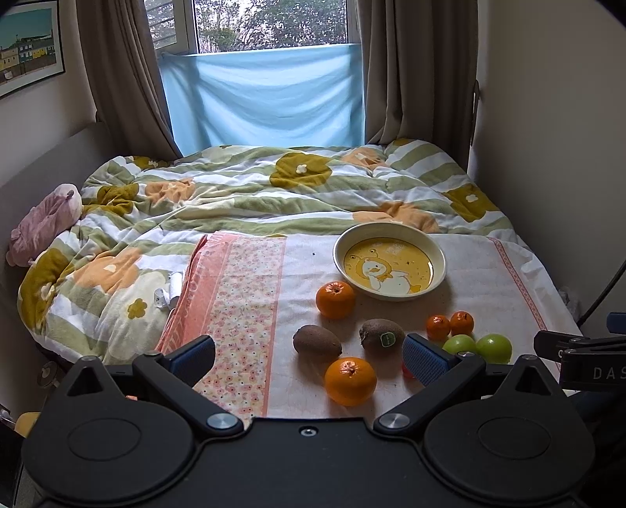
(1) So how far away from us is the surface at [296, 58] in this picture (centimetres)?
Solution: It's 129.4 cm away.
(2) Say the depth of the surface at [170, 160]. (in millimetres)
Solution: Depth: 1536 mm.
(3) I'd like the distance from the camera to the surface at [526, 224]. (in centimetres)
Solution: Somewhere near 99.4 cm.
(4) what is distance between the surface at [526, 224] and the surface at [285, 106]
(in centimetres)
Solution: Somewhere around 139.7 cm.
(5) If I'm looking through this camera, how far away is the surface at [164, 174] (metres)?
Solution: Looks like 1.266 m.
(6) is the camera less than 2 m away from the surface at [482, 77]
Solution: Yes
